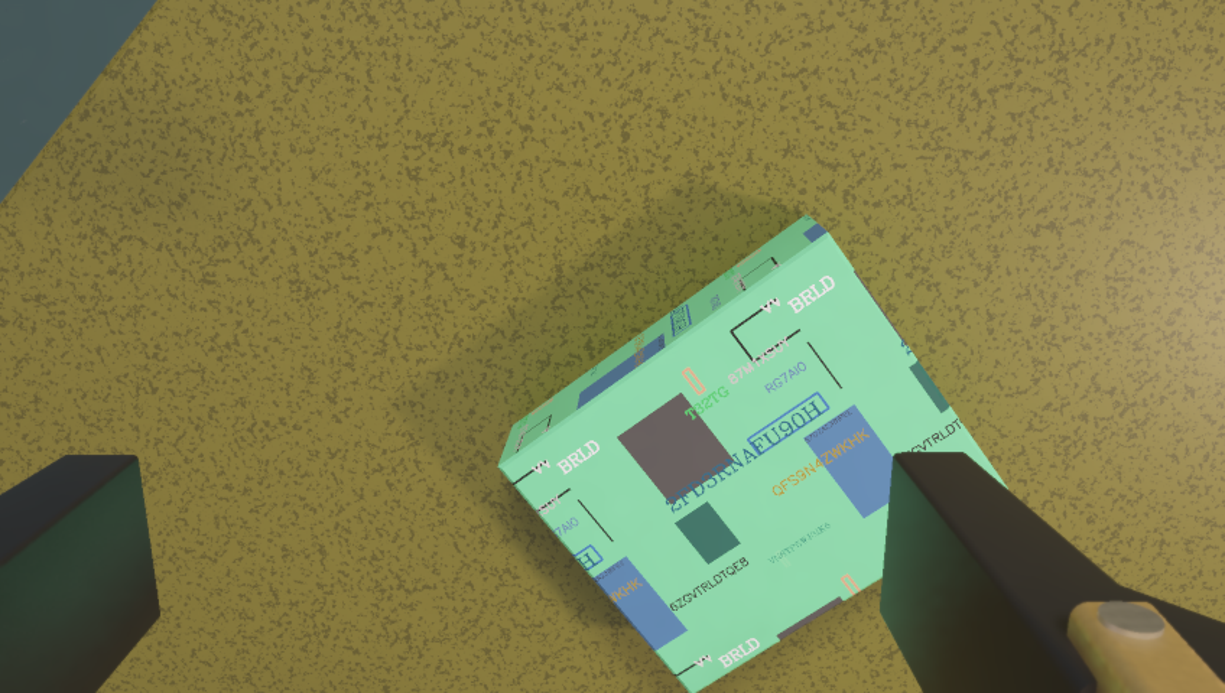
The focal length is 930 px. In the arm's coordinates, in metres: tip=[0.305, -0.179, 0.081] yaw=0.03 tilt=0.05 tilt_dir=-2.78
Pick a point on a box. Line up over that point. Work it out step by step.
Box: at (737, 455)
Where the gripper would land: (578, 314)
Offset right in the picture ≈ 0.036 m
Offset up in the picture ≈ -0.024 m
Picture right, in the arm's axes = (cos(yaw), sin(yaw)) = (cos(0.03), sin(0.03)) = (1.000, 0.030)
Picture up, in the arm's axes = (-sin(yaw), cos(yaw)) = (-0.030, 1.000)
Move = offset right × picture right + offset up × picture up = 0.036 × (1.000, 0.030) + (-0.024) × (-0.030, 1.000) = (0.037, -0.023) m
Target = tip + move = (0.305, -0.179) + (0.037, -0.023) = (0.342, -0.202) m
Length of the move = √(0.037² + (-0.023)²) = 0.044 m
Lined up before the move (within 0.02 m)? 0.044 ≥ 0.02, so no
